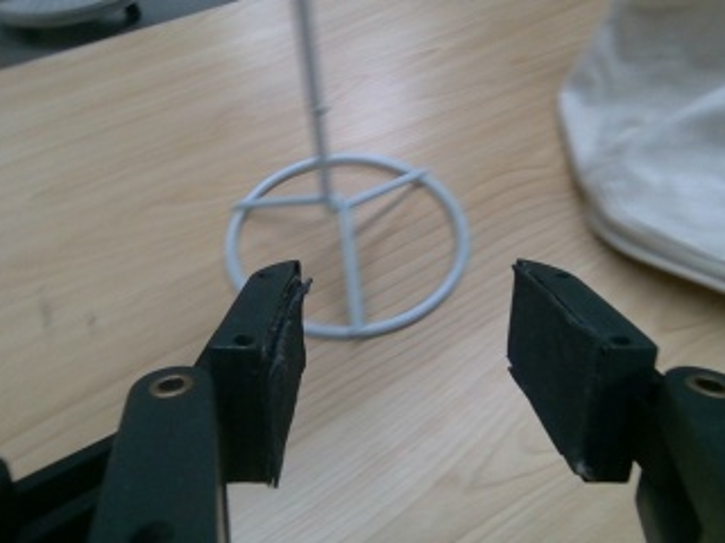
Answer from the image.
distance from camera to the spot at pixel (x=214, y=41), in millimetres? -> 431 mm
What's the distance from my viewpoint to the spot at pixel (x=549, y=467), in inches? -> 8.1 in
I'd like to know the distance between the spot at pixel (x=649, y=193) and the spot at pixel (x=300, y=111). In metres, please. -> 0.237 m
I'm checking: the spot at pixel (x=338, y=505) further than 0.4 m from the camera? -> no
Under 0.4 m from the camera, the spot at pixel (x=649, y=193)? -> yes
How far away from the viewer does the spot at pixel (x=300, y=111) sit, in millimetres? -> 364 mm
